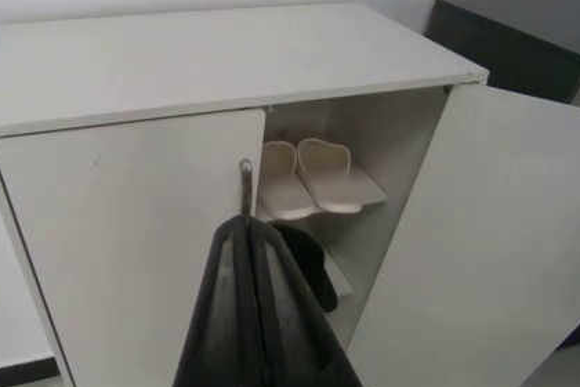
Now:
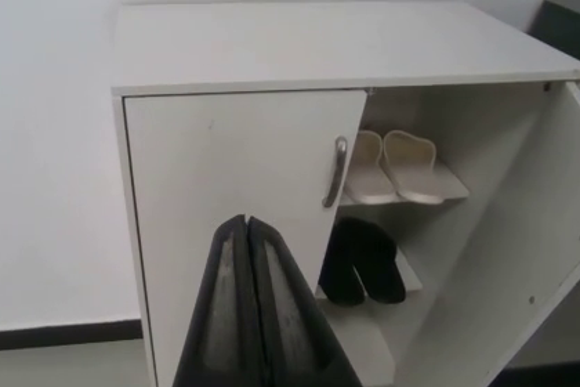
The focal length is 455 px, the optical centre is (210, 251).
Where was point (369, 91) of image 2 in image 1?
[268, 109]
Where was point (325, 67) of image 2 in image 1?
[217, 85]
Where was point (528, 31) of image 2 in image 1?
[423, 31]
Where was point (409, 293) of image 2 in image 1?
[341, 299]
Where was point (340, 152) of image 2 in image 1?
[246, 173]
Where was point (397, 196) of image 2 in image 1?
[316, 208]
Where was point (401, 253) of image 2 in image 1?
[330, 259]
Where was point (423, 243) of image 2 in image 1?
[349, 247]
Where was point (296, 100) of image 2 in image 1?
[189, 124]
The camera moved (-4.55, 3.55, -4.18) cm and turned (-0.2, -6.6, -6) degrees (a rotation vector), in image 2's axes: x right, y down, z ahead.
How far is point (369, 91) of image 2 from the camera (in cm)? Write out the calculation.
Same point in image 1: (268, 109)
Lens distortion: small
With the camera's turn undone = (268, 109) rotated by (0.2, 6.6, 6) degrees = (337, 114)
Disparity in x = 337 - 369 = -32 px
Pixels from centre = 337 - 210 = 127 px
Depth = (focal length * move right - pixels from centre * move ahead) / disparity = (455 * (-4.55) - 127 * (-4.18)) / (-32) = (-2070.25 - (-530.86)) / (-32) = -1539.39 / (-32) = 48.1 cm
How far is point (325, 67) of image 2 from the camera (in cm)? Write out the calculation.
Same point in image 1: (217, 85)
Lens distortion: small
With the camera's turn undone = (217, 85) rotated by (0.2, 6.6, 6) degrees = (287, 86)
Disparity in x = 287 - 325 = -38 px
Pixels from centre = 287 - 210 = 77 px
Depth = (focal length * move right - pixels from centre * move ahead) / disparity = (455 * (-4.55) - 77 * (-4.18)) / (-38) = (-2070.25 - (-321.86)) / (-38) = -1748.39 / (-38) = 46.0 cm
